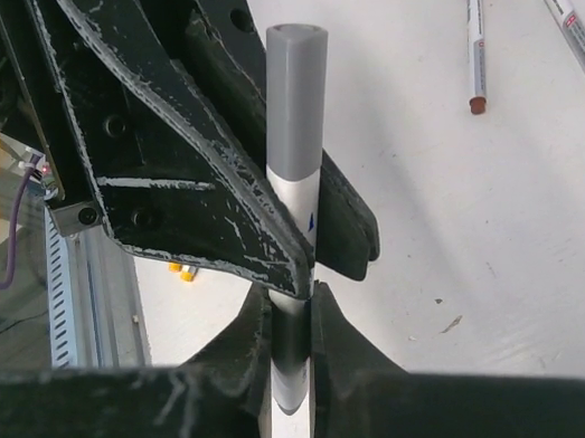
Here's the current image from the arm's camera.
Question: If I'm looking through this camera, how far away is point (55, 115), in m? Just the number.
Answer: 0.14

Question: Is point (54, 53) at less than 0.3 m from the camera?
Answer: Yes.

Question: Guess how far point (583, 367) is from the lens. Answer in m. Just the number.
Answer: 0.22

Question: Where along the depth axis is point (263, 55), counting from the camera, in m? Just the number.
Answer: 0.13

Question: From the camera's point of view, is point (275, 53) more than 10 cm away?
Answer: No.

